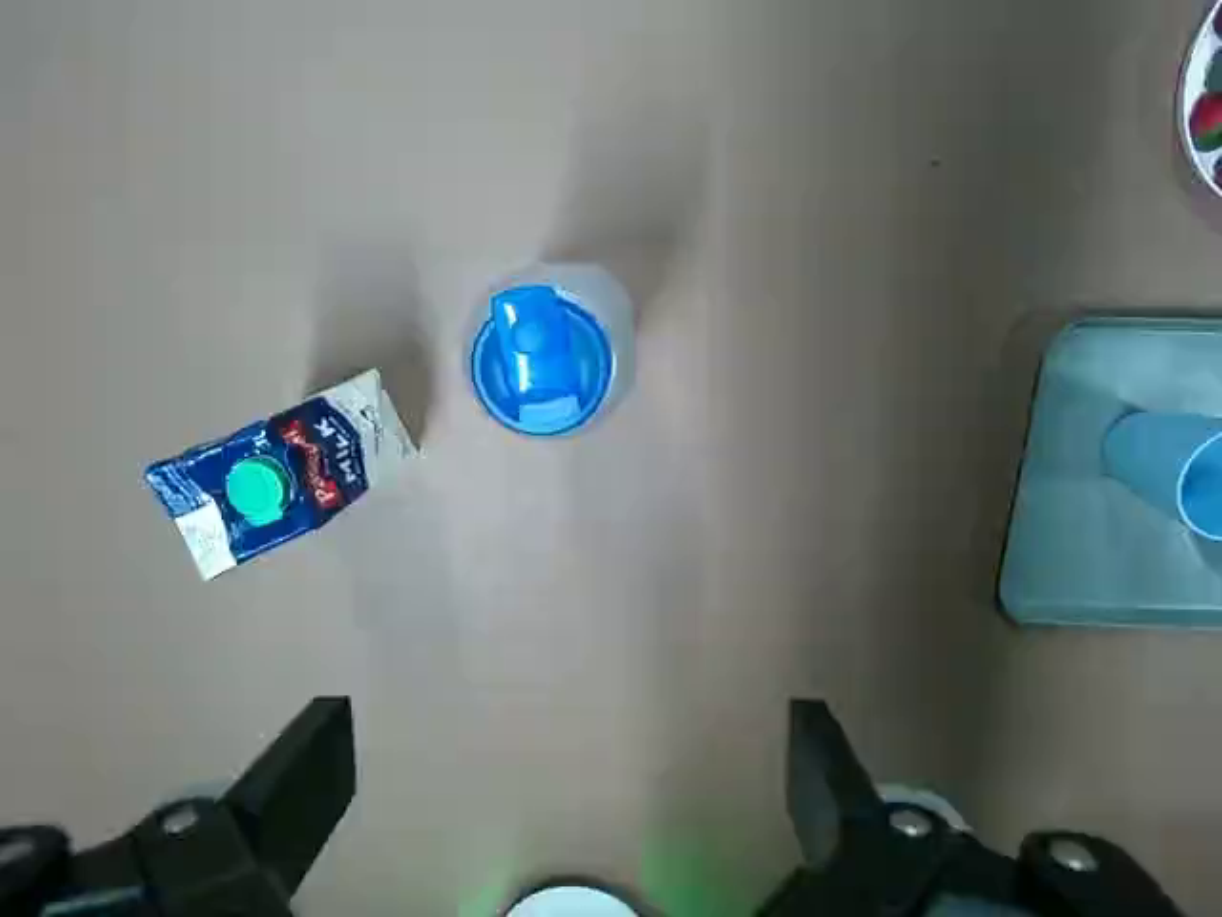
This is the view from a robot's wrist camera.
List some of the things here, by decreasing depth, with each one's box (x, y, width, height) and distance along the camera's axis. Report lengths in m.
1. teal tray: [999, 319, 223, 310], 0.600 m
2. blue plastic cup: [1102, 413, 120, 128], 0.486 m
3. blue milk carton: [145, 369, 271, 212], 0.400 m
4. blue-lidded bottle: [470, 264, 164, 173], 0.316 m

